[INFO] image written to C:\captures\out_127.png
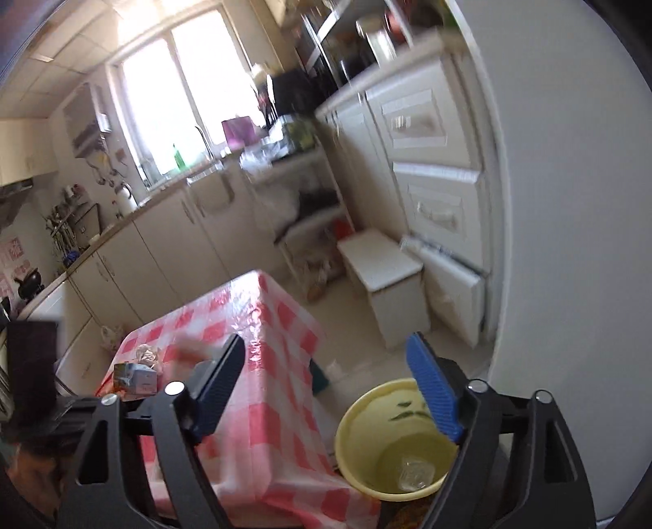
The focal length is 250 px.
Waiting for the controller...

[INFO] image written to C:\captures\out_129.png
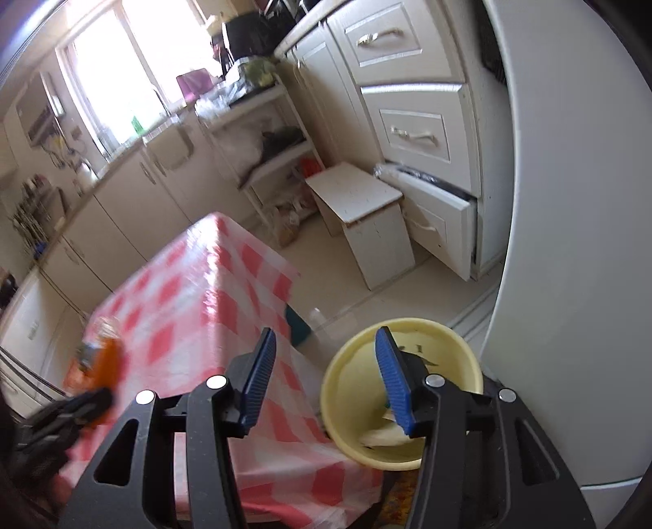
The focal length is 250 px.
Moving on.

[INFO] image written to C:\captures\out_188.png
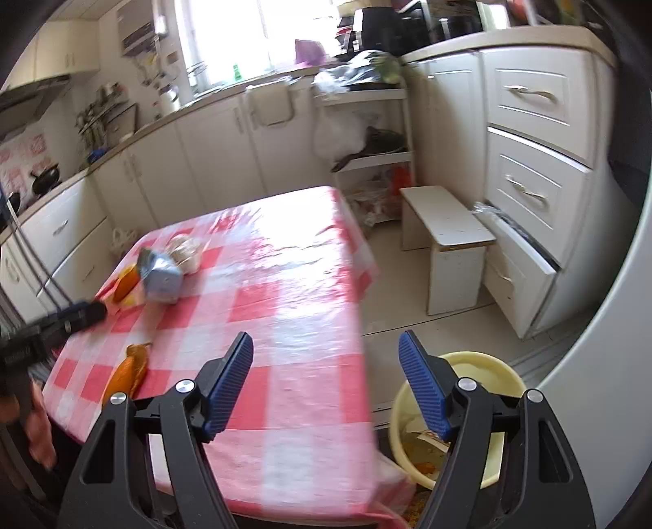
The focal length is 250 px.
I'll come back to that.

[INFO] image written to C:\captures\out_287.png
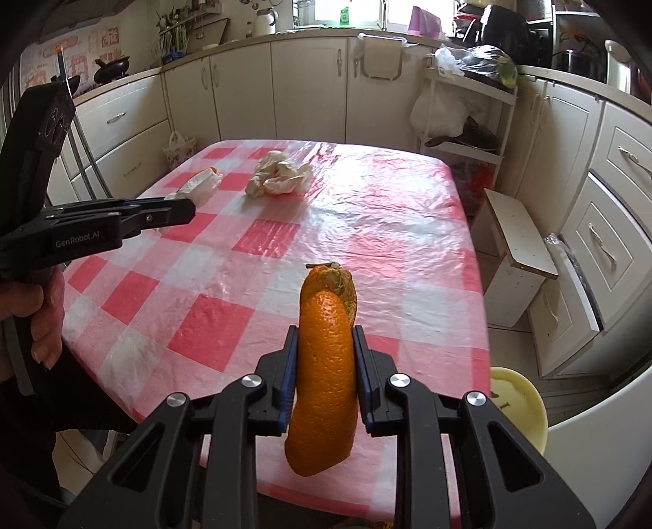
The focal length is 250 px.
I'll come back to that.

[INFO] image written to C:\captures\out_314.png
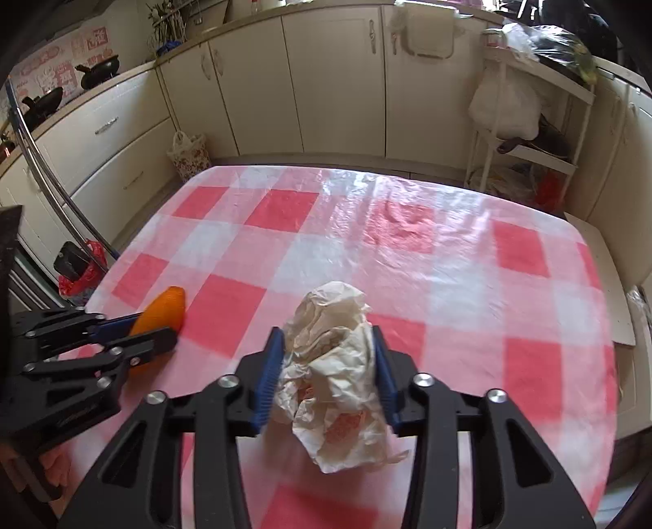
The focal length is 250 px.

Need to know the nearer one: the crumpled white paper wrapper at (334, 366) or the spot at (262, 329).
the crumpled white paper wrapper at (334, 366)
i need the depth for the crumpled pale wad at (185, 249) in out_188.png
32.3 cm
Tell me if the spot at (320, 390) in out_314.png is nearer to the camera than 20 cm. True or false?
true
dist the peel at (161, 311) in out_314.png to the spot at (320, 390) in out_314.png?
12.2 cm
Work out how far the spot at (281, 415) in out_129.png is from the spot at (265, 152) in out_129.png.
95.6 cm
